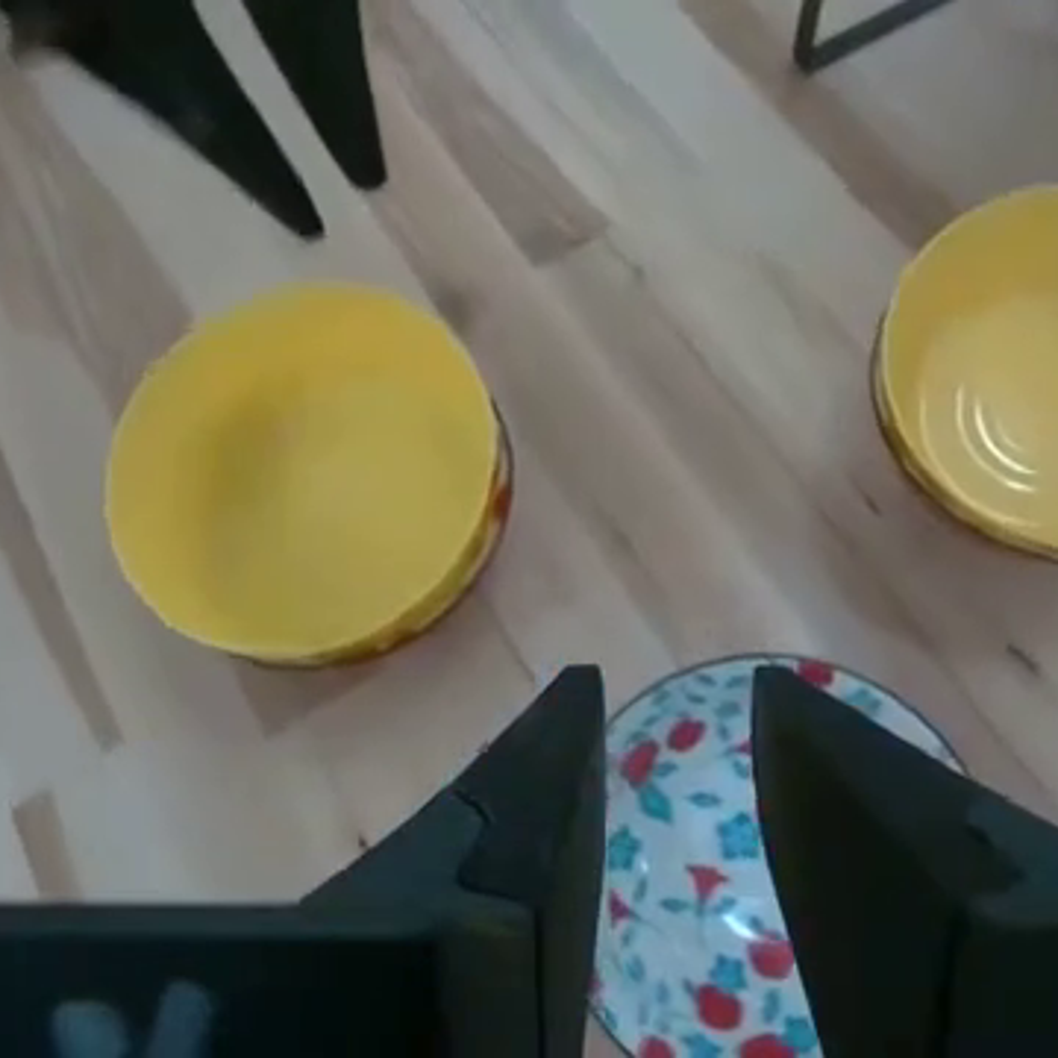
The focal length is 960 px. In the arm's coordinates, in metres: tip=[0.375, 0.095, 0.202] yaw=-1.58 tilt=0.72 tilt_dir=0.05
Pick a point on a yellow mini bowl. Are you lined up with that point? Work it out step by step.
Yellow mini bowl: at (304, 465)
Going straight down, the gripper lands at: (652, 819)
Offset right in the picture ≈ -0.118 m
Offset up in the picture ≈ 0.116 m
Picture right, in the arm's axes = (cos(yaw), sin(yaw)) = (cos(-1.58), sin(-1.58)) = (-0.009, -1.000)
Picture up, in the arm's axes = (-sin(yaw), cos(yaw)) = (1.000, -0.009)
Move = offset right * picture right + offset up * picture up = -0.118 * (-0.009, -1.000) + 0.116 * (1.000, -0.009) = (0.117, 0.117) m
New position = tip + move = (0.375, 0.095) + (0.117, 0.117) = (0.492, 0.212) m
Distance to move = sqrt(0.117^2 + 0.117^2) = 0.165 m
Lined up (within 0.02 m)? 0.165 >= 0.02, so no
